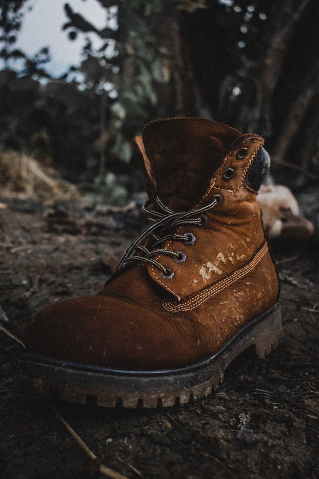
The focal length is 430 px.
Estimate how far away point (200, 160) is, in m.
0.363
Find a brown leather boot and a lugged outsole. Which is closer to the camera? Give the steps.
Brown leather boot: pixel (170, 280), depth ≈ 32.7 cm
Lugged outsole: pixel (146, 380), depth ≈ 28.4 cm
Comparison: 28.4 < 32.7
Answer: lugged outsole
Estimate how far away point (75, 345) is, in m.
0.276
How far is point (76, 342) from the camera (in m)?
0.277
